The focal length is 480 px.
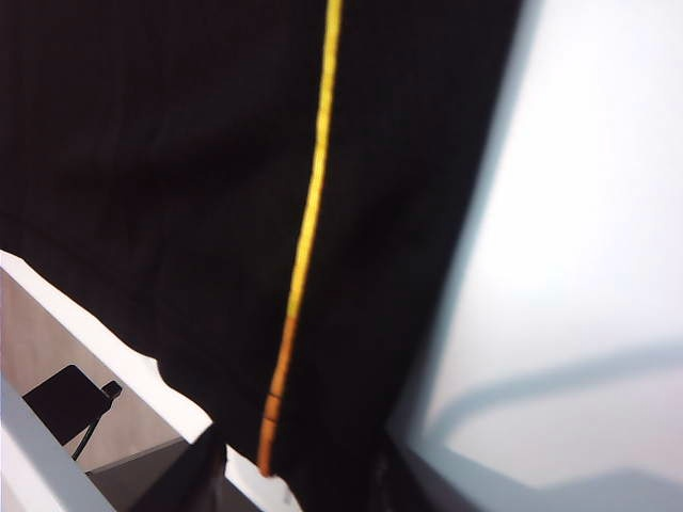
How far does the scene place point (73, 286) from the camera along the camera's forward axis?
177mm

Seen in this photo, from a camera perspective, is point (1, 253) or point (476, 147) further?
point (1, 253)

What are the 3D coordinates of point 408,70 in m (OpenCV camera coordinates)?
(0.010, -0.031, 0.082)

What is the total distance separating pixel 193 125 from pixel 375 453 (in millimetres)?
85

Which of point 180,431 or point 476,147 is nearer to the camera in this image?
point 476,147

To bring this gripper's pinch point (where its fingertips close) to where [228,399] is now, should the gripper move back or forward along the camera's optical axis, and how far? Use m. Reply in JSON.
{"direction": "forward", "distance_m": 0.031}

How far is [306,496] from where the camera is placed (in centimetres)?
11.5

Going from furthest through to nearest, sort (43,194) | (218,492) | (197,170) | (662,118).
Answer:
(43,194) > (197,170) > (218,492) > (662,118)

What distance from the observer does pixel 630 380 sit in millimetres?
74

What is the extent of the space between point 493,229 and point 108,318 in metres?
0.136

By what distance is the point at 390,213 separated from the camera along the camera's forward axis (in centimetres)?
9.0

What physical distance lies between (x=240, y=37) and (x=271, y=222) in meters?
0.040

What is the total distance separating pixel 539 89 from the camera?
74mm

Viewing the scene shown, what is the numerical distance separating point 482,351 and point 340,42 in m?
0.061

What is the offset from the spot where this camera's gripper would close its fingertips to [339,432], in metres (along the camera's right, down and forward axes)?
(0.007, 0.002, 0.010)

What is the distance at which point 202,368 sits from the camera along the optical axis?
0.131 meters

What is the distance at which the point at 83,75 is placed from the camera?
15.0 centimetres

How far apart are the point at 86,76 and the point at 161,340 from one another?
84mm

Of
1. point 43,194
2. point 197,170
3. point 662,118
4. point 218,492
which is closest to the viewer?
point 662,118

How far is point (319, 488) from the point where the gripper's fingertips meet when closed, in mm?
23

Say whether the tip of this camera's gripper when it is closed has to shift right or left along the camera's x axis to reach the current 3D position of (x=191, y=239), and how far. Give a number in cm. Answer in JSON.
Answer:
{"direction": "left", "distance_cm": 3.2}

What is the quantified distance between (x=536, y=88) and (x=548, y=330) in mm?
38

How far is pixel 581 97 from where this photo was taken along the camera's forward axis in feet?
0.233

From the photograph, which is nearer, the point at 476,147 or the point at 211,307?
the point at 476,147

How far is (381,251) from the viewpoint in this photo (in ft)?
0.305

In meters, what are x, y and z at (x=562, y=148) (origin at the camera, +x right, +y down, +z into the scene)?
(0.033, -0.016, 0.074)

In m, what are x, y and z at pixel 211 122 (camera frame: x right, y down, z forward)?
(-0.031, -0.030, 0.111)
